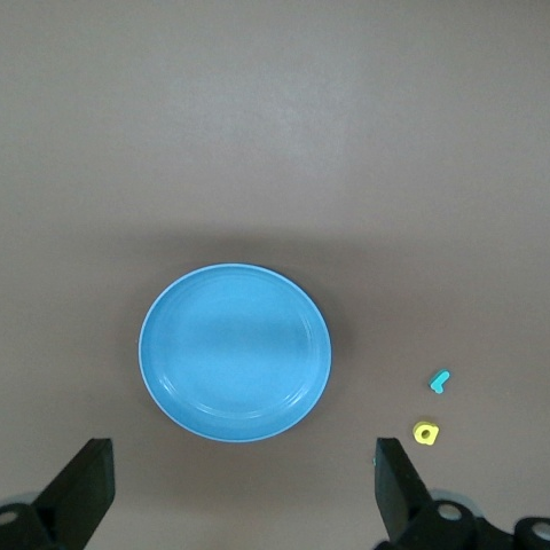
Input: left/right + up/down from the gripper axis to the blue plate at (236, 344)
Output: left by 3.0 cm, down by 3.4 cm
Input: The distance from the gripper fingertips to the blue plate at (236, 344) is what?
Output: 31.5 cm
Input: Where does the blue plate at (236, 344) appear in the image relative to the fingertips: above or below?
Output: above
